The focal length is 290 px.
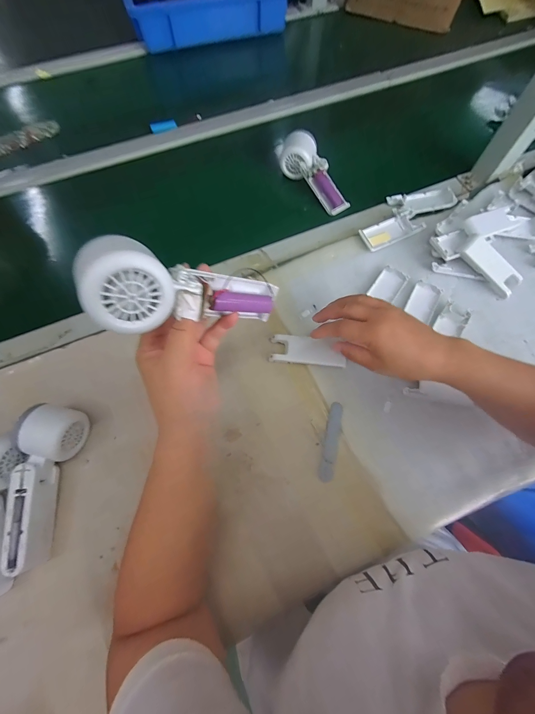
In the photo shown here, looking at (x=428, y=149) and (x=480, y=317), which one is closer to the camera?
(x=480, y=317)

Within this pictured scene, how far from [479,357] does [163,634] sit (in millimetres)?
384

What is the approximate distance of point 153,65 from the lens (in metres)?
0.712

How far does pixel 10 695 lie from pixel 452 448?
1.737 ft

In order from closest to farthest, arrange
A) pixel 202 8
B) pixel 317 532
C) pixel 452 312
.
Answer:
pixel 317 532
pixel 452 312
pixel 202 8

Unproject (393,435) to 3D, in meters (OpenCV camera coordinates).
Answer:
(0.159, 0.098, 0.370)

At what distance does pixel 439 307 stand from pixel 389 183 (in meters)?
0.503

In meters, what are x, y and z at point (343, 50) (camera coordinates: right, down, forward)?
(0.214, -0.862, 0.827)

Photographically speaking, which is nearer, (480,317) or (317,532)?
(317,532)

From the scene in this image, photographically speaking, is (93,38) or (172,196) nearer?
(172,196)

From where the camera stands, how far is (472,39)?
2.599ft

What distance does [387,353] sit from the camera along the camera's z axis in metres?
0.305

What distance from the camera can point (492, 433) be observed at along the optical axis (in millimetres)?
365

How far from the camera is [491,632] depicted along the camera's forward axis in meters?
0.191

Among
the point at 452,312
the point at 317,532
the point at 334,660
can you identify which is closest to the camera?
the point at 334,660

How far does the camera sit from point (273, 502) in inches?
13.56

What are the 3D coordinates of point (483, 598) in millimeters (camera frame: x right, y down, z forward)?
(155, 173, 210)

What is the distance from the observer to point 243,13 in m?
0.664

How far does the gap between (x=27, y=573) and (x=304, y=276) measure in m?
0.497

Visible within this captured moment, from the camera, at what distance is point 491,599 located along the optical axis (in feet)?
0.683

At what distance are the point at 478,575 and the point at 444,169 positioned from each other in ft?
2.418

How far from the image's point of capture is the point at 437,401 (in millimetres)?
376

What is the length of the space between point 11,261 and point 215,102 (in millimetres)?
673
